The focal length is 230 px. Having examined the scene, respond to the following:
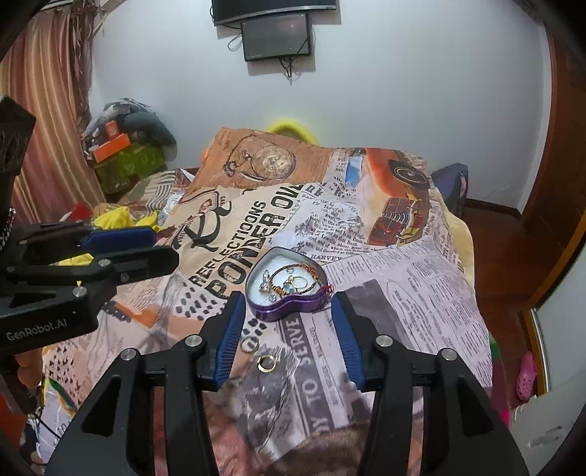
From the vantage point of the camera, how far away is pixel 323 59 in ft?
3.16

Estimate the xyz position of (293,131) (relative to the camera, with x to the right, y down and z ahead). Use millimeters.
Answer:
(49, -689, 1288)

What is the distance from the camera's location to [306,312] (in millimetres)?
265

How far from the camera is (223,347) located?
78 mm

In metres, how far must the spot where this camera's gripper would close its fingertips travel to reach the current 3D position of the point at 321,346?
0.12

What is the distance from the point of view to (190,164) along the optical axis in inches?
63.17

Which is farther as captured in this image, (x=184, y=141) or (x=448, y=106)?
(x=184, y=141)

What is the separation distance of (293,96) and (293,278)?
127.2 centimetres

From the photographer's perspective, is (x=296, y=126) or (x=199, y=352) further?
(x=296, y=126)

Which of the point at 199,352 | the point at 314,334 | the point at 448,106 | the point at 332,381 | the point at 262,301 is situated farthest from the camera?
the point at 448,106

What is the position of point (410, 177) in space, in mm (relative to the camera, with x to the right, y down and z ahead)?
(374, -194, 585)

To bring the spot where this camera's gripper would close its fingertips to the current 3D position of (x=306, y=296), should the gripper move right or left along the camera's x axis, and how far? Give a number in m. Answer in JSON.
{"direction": "right", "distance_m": 0.022}

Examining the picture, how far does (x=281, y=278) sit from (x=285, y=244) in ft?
0.23

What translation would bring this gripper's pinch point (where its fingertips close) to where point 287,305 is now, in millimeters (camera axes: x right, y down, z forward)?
(1, 36, 124)

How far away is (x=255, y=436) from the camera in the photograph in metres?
0.15

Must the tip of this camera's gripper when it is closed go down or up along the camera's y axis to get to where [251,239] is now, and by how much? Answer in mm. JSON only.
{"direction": "up", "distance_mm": 41}

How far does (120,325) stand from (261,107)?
1.40m

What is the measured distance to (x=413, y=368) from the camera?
0.06 m

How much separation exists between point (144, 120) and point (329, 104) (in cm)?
124.5

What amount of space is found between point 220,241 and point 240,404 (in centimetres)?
25.7

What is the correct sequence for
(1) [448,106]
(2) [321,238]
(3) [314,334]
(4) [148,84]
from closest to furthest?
(3) [314,334] < (2) [321,238] < (1) [448,106] < (4) [148,84]

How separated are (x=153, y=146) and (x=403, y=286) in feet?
5.89

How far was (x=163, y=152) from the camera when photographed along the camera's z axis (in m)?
1.54

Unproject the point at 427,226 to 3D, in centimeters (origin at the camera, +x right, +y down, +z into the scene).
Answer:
(27.5, -3.0, 37.7)

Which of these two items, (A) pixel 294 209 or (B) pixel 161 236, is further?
(B) pixel 161 236

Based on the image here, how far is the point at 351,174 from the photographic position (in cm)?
65.2

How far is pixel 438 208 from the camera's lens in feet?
1.46
